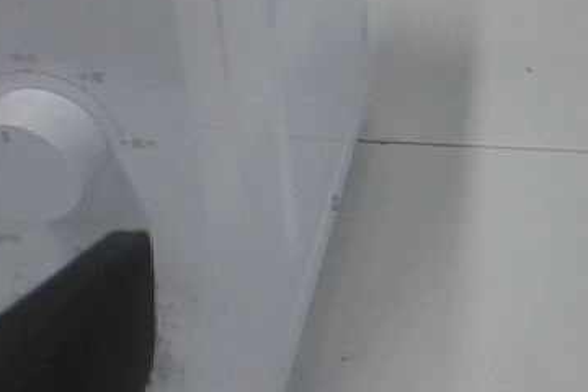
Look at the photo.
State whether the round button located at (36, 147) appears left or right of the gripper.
left
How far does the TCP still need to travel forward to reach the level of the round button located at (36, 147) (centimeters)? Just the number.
11.0
